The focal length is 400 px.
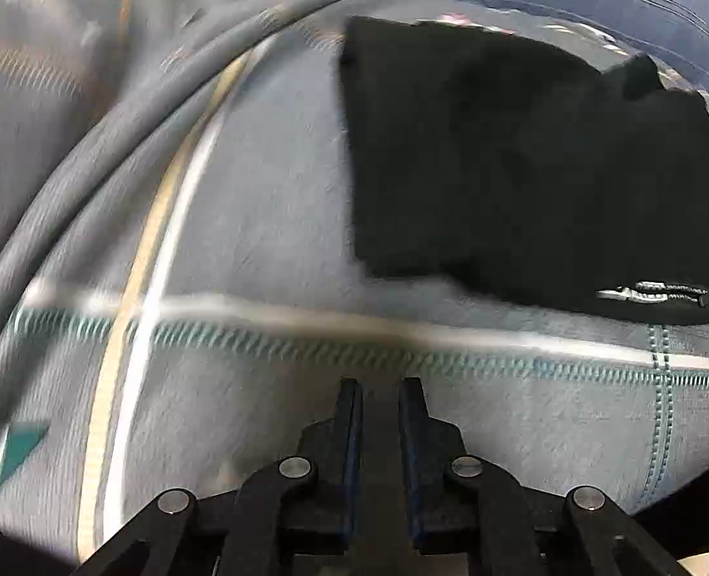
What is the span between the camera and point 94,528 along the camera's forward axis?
0.090 meters

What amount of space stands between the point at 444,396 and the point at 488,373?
0.69 inches

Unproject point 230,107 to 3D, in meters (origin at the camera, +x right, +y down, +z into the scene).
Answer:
(-0.062, -0.088, 0.175)

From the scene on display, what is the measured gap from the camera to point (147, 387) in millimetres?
115

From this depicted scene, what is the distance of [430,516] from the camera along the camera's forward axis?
0.064 meters

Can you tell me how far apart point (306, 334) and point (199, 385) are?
0.127 feet

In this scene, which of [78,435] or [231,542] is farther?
[78,435]

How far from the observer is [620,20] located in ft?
1.222

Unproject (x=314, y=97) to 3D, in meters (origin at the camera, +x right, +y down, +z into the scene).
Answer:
(-0.022, -0.099, 0.190)

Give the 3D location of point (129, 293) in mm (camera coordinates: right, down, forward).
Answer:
(-82, 2, 129)

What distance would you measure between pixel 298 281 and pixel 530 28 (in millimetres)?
362

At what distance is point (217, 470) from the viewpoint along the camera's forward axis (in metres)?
0.105

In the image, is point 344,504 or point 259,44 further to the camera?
point 259,44

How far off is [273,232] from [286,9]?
156 millimetres

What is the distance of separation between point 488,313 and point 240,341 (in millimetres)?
85

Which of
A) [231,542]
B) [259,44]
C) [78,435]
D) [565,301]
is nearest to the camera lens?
[231,542]

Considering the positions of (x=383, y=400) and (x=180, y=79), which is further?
(x=180, y=79)

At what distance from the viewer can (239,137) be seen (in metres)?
0.171

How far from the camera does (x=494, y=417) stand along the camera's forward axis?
116mm

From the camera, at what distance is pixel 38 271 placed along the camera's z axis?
0.105 meters

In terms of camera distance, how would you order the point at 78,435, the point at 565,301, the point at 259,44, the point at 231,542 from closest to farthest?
1. the point at 231,542
2. the point at 78,435
3. the point at 565,301
4. the point at 259,44

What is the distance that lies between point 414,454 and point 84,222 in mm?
129

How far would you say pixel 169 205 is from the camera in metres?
0.148
